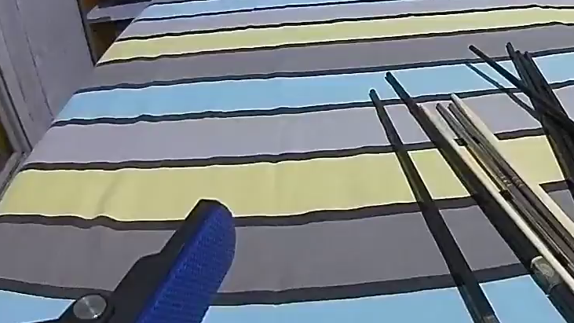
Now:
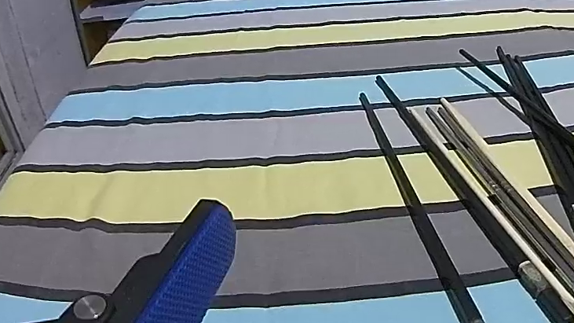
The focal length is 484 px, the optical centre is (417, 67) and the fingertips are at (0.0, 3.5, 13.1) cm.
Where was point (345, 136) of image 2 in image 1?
[355, 132]
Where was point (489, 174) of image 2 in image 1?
[500, 169]
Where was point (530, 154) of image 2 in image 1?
[541, 149]
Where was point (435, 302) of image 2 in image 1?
[447, 298]
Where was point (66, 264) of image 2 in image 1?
[73, 262]
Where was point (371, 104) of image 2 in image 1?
[381, 101]
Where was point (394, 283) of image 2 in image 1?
[405, 279]
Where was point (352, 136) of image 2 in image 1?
[362, 132]
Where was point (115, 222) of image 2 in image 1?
[123, 220]
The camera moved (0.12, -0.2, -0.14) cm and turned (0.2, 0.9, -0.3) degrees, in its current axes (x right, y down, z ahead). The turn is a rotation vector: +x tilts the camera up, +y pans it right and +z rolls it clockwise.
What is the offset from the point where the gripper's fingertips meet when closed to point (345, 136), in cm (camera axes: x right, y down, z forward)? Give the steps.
Same point in image 1: (355, 132)
Lens distortion: small
With the camera's turn undone = (355, 132) rotated by (-0.2, -0.9, 0.3) degrees = (347, 134)
Parallax in x = 347 - 345 = 2 px, too small to triangulate
Estimated depth: about 30.6 cm
Right of the camera = (x - centre x) * depth / focal length = (345 - 417) * 30.6 / 484 = -4.6 cm
Down from the camera = (y - centre y) * depth / focal length = (136 - 67) * 30.6 / 484 = 4.4 cm
Offset = (right, down, depth) - fingertips = (-4.6, 4.4, 30.6) - (0.0, 3.5, 13.1) = (-4.6, 0.9, 17.5) cm
Between the fingers? no
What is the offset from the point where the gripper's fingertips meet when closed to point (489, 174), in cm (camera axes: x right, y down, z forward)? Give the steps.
Same point in image 1: (500, 169)
Lens distortion: small
With the camera's turn undone = (500, 169) rotated by (-0.2, -0.9, 0.3) degrees = (492, 171)
Parallax in x = 492 - 489 = 3 px, too small to triangulate
Estimated depth: about 27.5 cm
Right of the camera: about 4.2 cm
Down from the camera: about 6.2 cm
Offset = (right, down, depth) - fingertips = (4.2, 6.2, 27.5) - (0.0, 3.5, 13.1) = (4.2, 2.7, 14.4) cm
Between the fingers? no
